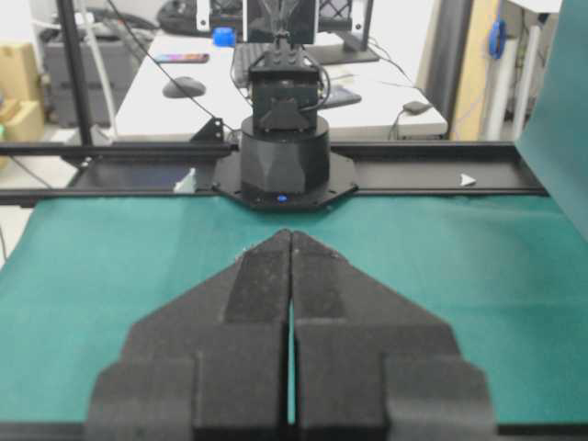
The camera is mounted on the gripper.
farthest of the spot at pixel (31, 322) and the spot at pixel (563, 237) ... spot at pixel (563, 237)
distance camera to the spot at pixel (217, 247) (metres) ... 0.696
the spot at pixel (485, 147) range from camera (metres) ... 0.936
